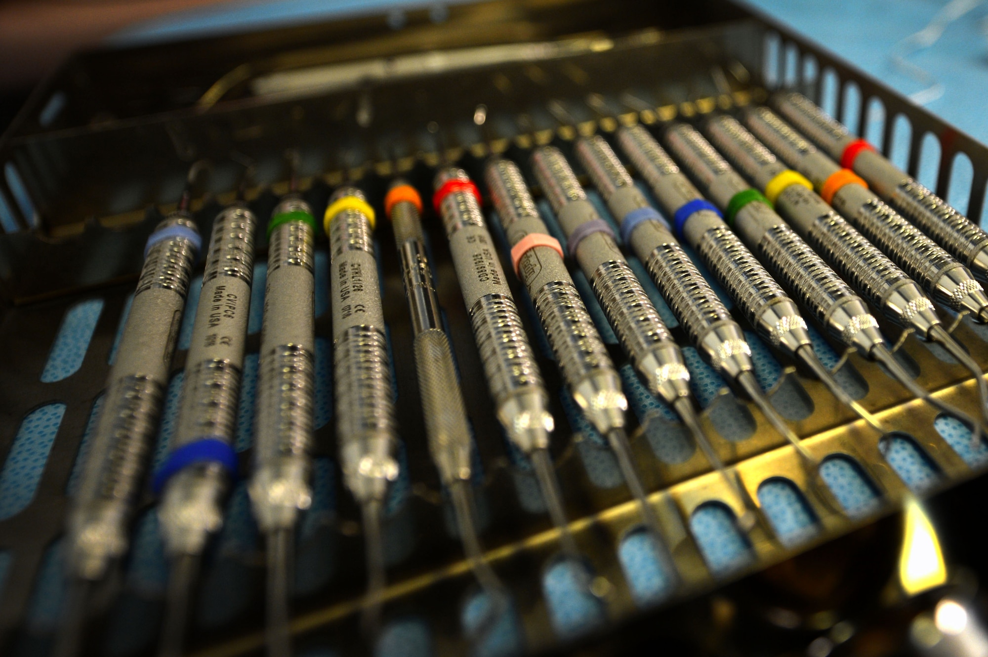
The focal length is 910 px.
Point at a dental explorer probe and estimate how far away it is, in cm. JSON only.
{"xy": [362, 372], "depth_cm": 15.8}
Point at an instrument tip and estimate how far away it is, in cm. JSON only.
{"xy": [716, 461], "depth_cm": 14.7}
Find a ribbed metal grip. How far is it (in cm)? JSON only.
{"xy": [130, 407], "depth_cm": 15.7}
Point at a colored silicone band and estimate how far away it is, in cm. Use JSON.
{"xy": [193, 457], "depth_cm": 14.7}
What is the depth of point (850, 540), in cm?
13.3
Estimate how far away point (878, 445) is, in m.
0.156
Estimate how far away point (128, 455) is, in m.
0.149
